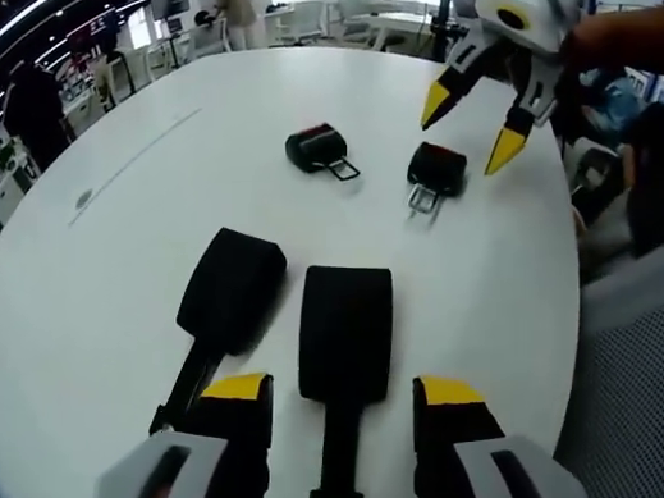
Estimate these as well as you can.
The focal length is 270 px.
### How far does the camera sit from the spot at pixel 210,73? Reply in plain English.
Its depth is about 21.5 inches.

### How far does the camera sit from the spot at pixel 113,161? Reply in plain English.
Its depth is about 13.1 inches.

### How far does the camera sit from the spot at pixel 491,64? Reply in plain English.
Its depth is about 7.1 inches.

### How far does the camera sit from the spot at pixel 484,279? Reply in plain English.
Its depth is about 7.1 inches.

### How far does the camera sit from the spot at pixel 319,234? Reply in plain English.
Its depth is about 8.4 inches.

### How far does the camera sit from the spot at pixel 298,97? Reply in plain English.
Its depth is about 14.6 inches.

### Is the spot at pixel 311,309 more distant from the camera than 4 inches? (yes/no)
Yes

